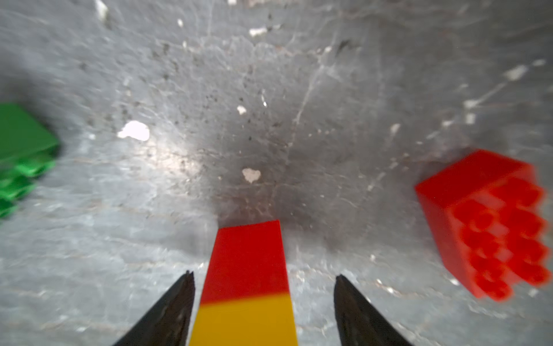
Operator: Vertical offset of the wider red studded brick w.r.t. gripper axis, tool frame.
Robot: 0.044 meters up.
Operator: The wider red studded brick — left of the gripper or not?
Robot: Nope.
